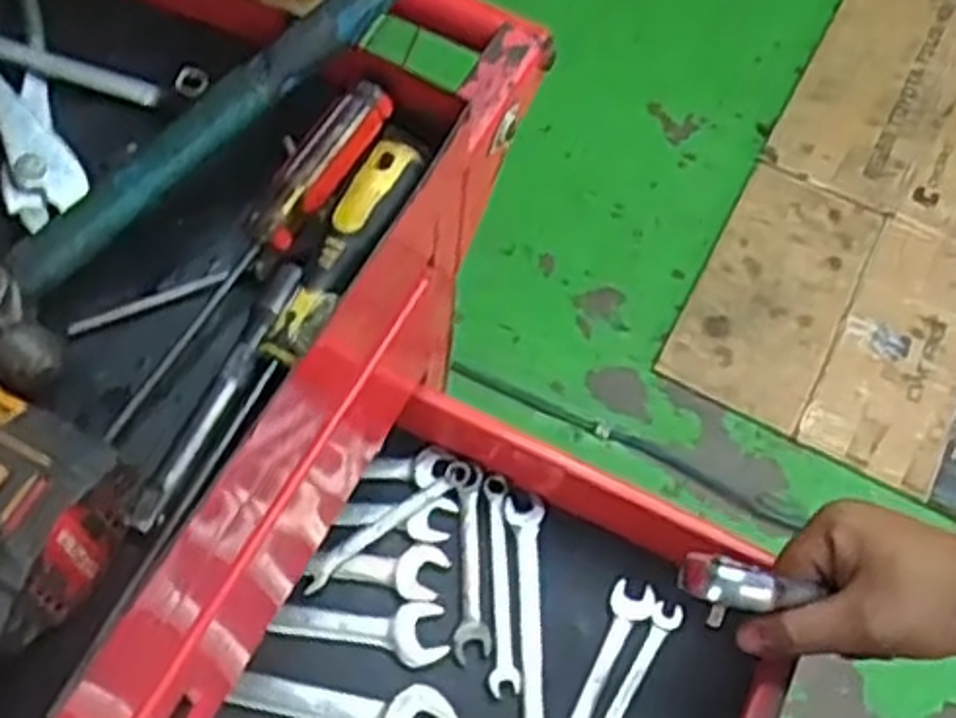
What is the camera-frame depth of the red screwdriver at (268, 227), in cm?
47.3
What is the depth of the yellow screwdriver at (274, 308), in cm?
45.1
